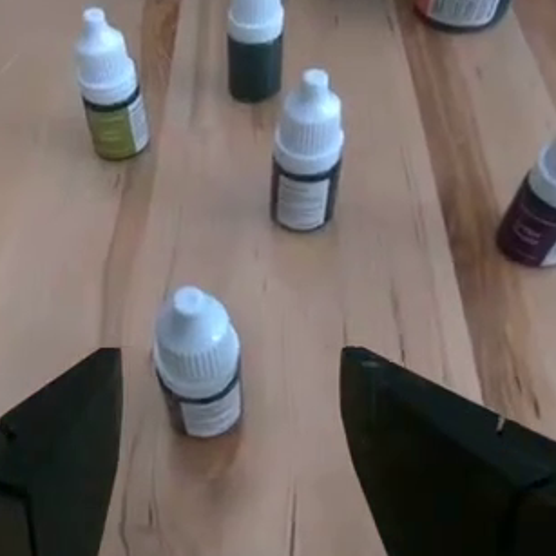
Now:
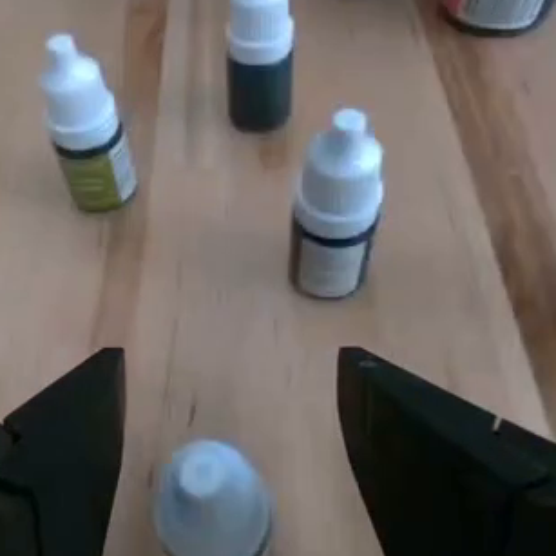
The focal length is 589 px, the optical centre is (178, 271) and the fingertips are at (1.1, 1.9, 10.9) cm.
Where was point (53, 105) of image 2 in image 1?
[84, 66]
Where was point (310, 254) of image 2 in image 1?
[285, 190]
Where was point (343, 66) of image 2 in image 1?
[327, 50]
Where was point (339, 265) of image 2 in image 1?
[308, 200]
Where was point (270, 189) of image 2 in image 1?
[259, 146]
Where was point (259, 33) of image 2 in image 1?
[255, 17]
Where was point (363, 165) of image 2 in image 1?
[326, 112]
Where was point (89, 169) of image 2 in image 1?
[111, 121]
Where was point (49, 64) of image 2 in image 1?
[83, 32]
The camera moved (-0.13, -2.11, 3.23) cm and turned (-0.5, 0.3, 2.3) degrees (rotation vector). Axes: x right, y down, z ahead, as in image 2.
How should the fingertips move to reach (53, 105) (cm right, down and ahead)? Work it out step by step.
In image 1: (84, 66)
Lens distortion: small
With the camera's turn undone = (84, 66) rotated by (0.5, -0.3, -2.3) degrees = (72, 64)
Parallax in y = 64 - 105 = -41 px
Pixels from centre = 64 - 271 = -207 px
Depth = (focal length * move down - pixels from centre * move ahead) / parallax = (589 * (-2.11) - (-207) * 3.23) / (-41) = (-1242.79 - (-668.61)) / (-41) = -574.18 / (-41) = 14.0 cm
Right of the camera = (x - centre x) * depth / focal length = (53 - 178) * 14.0 / 589 = -3.0 cm
Down from the camera = (y - centre y) * depth / focal length = (105 - 271) * 14.0 / 589 = -3.9 cm
From the fingertips = (right, down, depth) - fingertips = (-3.0, -3.9, 14.0) - (1.1, 1.9, 10.9) = (-4.1, -5.8, 3.1) cm
Would the fingertips close on that exact spot? no
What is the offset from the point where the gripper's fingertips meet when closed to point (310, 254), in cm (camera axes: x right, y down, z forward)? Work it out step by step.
In image 1: (285, 190)
Lens distortion: small
With the camera's turn undone = (285, 190) rotated by (0.5, -0.3, -2.3) degrees = (279, 181)
Parallax in y = 181 - 254 = -73 px
Pixels from centre = 181 - 271 = -90 px
Depth = (focal length * move down - pixels from centre * move ahead) / parallax = (589 * (-2.11) - (-90) * 3.23) / (-73) = (-1242.79 - (-290.7)) / (-73) = -952.09 / (-73) = 13.0 cm
Right of the camera = (x - centre x) * depth / focal length = (310 - 178) * 13.0 / 589 = 2.9 cm
Down from the camera = (y - centre y) * depth / focal length = (254 - 271) * 13.0 / 589 = -0.4 cm
From the fingertips = (right, down, depth) - fingertips = (2.9, -0.4, 13.0) - (1.1, 1.9, 10.9) = (1.8, -2.3, 2.1) cm
Would the fingertips close on that exact spot? no
